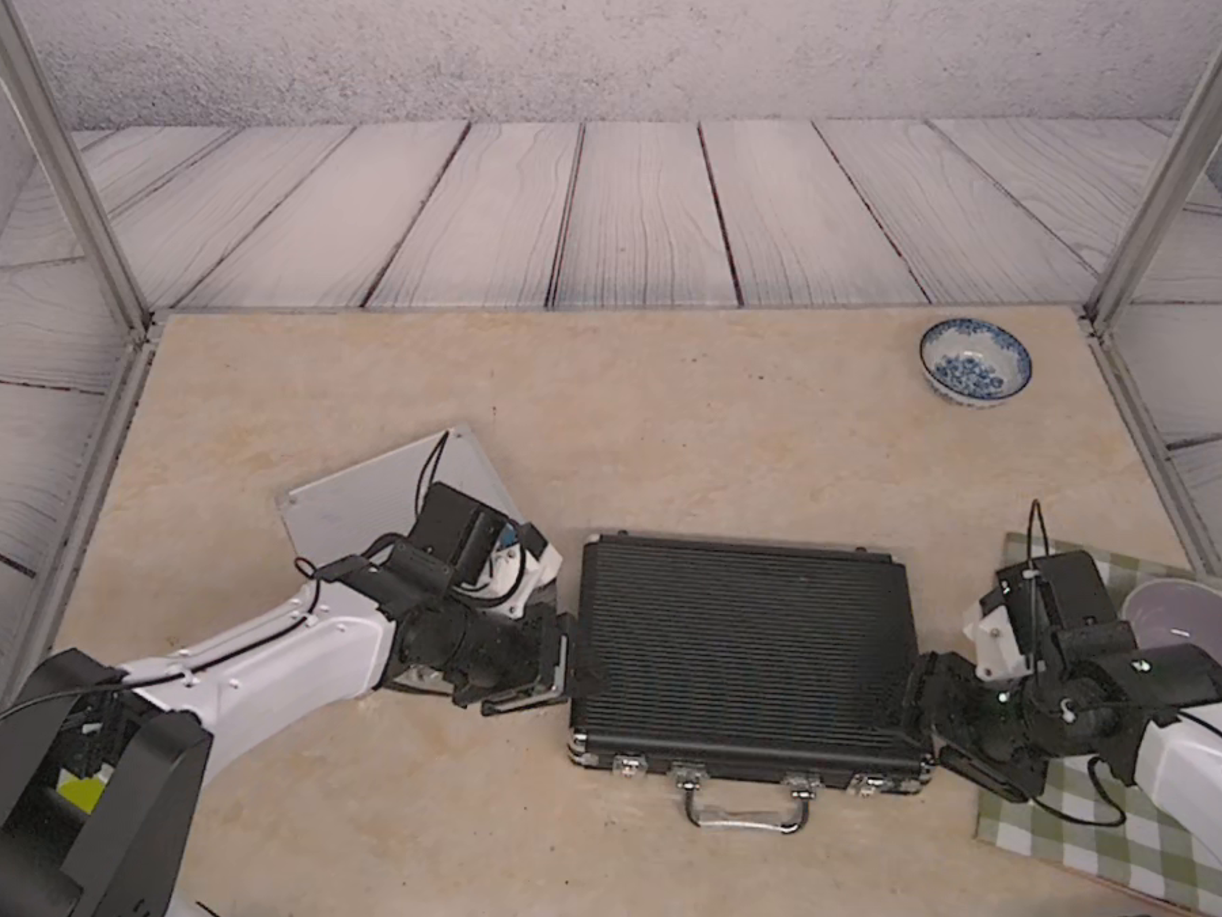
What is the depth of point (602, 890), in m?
0.822
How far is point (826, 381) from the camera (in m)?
1.169
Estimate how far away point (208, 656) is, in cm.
53.4
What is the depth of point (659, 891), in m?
0.822
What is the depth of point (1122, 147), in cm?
110.0
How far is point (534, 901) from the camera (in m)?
0.816
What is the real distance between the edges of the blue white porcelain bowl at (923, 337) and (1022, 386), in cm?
12.0
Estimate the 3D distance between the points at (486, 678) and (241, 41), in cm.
65.9
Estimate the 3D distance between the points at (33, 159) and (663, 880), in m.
0.921
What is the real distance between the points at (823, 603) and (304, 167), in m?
0.702
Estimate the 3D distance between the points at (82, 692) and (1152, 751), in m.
0.554
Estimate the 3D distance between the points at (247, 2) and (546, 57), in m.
0.289
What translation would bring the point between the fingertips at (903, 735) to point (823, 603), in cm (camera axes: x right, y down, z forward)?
-4.1, -8.7, 9.3
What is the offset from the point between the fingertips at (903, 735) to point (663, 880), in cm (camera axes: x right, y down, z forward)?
-19.5, 11.5, -0.4
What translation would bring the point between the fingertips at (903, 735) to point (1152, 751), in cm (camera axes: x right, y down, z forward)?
4.7, -8.2, -26.8
